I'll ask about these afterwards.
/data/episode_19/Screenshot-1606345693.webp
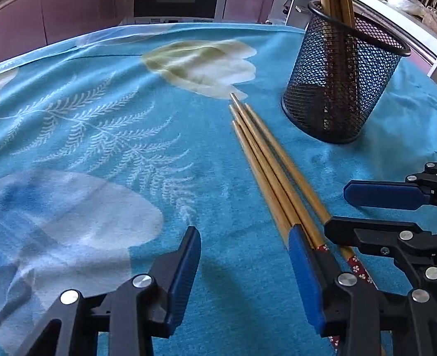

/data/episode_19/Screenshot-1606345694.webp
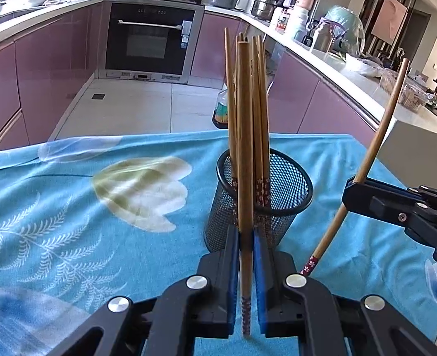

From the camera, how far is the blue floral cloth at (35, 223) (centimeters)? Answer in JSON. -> {"answer_cm": 22.4}
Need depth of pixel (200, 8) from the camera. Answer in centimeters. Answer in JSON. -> {"answer_cm": 183.4}
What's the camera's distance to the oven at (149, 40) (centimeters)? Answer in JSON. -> {"answer_cm": 198.1}
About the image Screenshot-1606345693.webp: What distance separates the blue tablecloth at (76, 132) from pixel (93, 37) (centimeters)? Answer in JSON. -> {"answer_cm": 16.8}
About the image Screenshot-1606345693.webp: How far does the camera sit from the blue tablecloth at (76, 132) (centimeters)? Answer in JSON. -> {"answer_cm": 17.1}
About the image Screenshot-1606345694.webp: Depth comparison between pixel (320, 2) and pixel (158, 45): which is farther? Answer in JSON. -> {"answer": "pixel (158, 45)"}
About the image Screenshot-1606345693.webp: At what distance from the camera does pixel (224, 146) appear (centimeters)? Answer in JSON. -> {"answer_cm": 18.1}
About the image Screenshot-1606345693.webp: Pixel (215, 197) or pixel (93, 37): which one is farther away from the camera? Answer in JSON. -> {"answer": "pixel (93, 37)"}
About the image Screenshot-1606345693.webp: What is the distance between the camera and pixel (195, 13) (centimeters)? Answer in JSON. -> {"answer_cm": 195.9}
